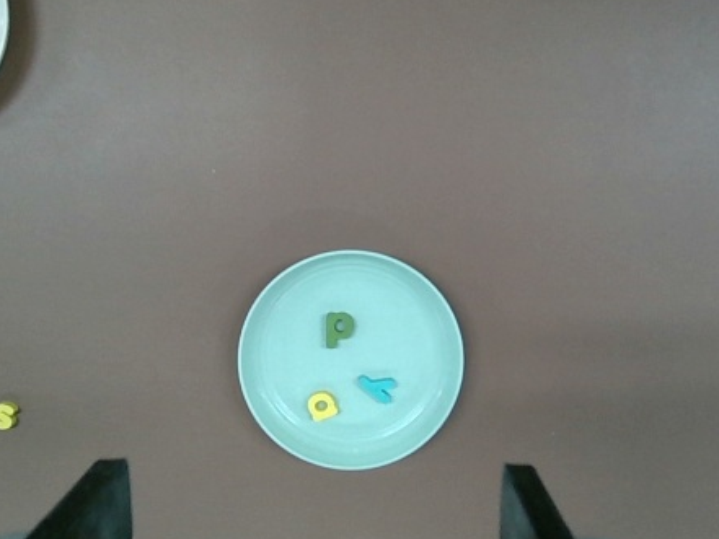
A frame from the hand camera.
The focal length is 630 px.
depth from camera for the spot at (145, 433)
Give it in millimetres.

The spot at (145, 433) sits about 598mm away.

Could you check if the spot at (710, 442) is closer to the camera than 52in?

yes

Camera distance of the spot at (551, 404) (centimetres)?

The camera is 58.3cm from the spot at (551, 404).

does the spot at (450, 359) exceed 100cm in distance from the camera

no

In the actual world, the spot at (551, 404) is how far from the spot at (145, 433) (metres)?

Estimated: 0.379m.

